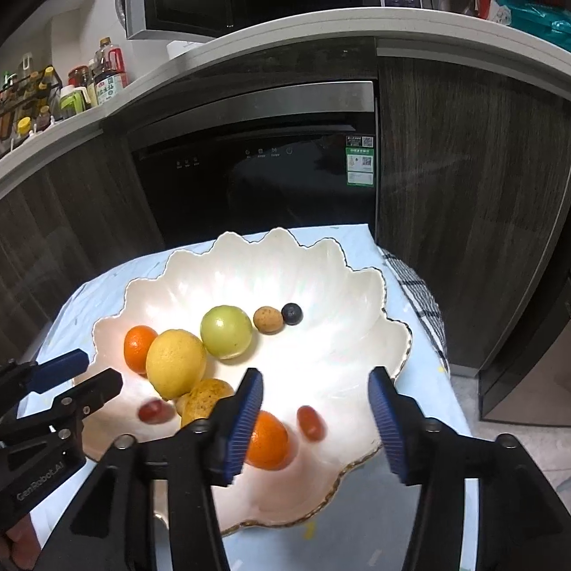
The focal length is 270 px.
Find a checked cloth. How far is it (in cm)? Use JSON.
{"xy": [421, 299], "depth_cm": 28.0}
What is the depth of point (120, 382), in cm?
13.5
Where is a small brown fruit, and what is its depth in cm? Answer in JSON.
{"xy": [268, 319], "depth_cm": 24.5}
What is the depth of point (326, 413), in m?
0.191
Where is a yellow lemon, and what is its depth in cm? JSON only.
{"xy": [176, 363], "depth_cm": 19.1}
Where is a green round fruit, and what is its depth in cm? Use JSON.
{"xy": [225, 330], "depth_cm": 21.5}
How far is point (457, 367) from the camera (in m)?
0.646
